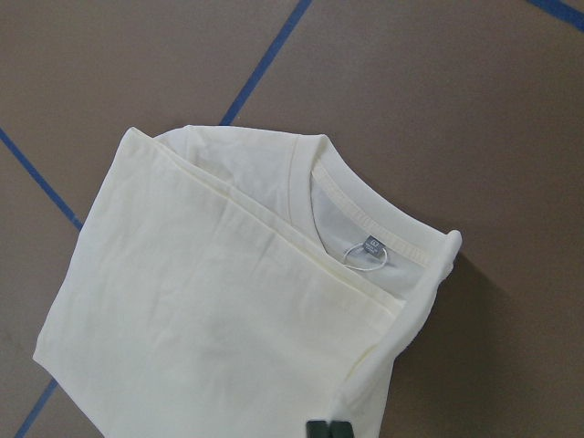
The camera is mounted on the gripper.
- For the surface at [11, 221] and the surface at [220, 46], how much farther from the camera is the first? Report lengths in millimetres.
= 113
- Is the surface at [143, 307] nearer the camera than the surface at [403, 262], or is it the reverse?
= surface at [403, 262]
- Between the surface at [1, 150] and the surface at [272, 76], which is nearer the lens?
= surface at [272, 76]
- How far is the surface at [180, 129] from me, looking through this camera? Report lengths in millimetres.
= 390
